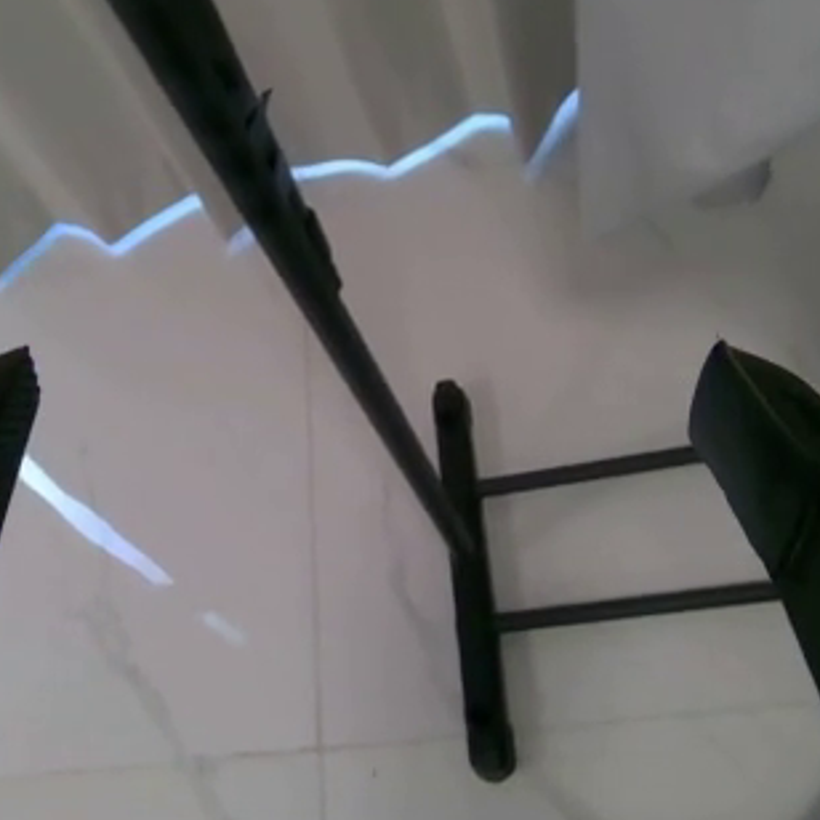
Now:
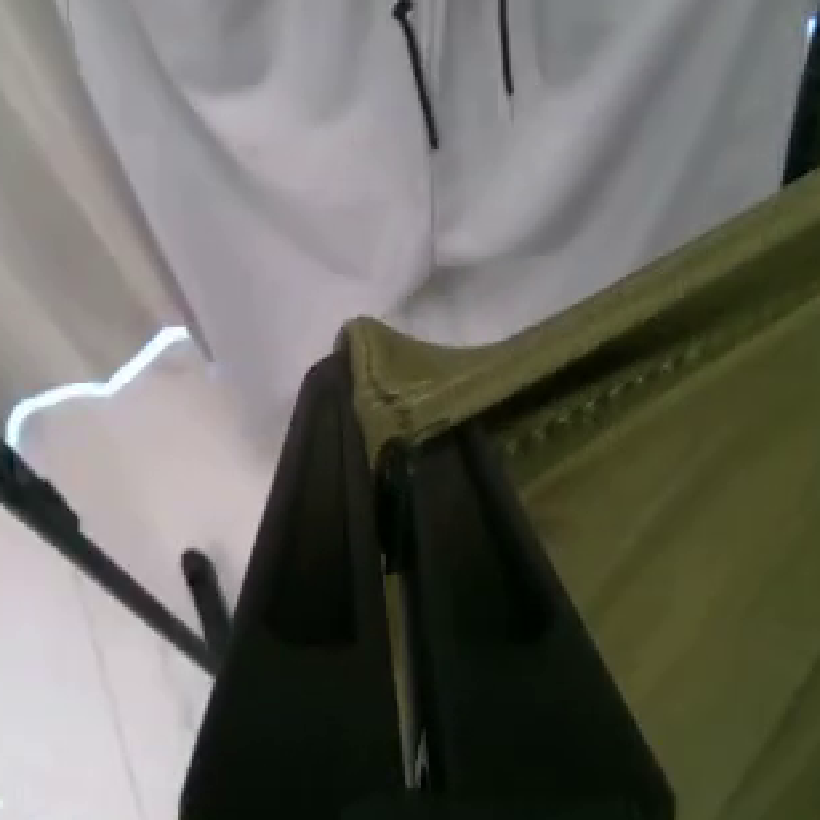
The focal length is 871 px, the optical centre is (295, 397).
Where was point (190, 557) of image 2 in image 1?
[446, 389]
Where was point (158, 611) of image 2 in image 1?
[405, 436]
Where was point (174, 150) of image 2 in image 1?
out of view
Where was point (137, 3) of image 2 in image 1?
out of view
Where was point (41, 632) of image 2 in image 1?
[255, 426]
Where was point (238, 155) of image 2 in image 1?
out of view
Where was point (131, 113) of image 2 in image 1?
out of view
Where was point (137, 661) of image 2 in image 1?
[354, 488]
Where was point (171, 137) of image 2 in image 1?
out of view
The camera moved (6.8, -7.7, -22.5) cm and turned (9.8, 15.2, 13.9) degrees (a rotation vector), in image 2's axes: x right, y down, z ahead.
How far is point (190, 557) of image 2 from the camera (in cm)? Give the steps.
Same point in image 1: (446, 389)
Lens distortion: small
With the camera's turn undone = (446, 389) rotated by (-9.8, -15.2, -13.9) degrees = (227, 530)
Disparity in x = 227 − 190 = 37 px
Pixels from centre = 227 − 295 = -68 px
Depth = (focal length × move right − pixels from centre × move ahead) / disparity = (871 × 6.8 − (-68) × (-22.5)) / 37 = (5922.8 − 1530) / 37 = 4392.8 / 37 = 118.7 cm
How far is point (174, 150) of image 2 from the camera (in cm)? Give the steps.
Same point in image 1: out of view, so can't triangulate
Depth by eye ≈ 59.2 cm
